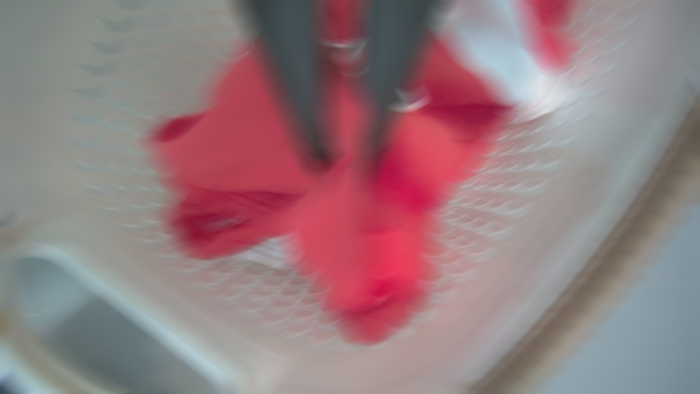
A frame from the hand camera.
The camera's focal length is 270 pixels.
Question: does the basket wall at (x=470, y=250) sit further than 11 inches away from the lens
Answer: no

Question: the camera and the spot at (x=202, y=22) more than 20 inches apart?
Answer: no

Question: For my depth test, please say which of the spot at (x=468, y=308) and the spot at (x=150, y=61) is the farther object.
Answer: spot at (x=150, y=61)

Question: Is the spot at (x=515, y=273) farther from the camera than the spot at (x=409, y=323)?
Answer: no

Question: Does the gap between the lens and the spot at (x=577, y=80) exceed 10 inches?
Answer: no

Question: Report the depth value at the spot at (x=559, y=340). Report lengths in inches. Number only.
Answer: 3.1

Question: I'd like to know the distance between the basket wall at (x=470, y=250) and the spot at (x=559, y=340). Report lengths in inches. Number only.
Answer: 2.3

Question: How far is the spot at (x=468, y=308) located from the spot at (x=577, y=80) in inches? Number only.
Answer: 5.0

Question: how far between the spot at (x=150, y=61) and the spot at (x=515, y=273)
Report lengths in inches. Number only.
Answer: 8.6

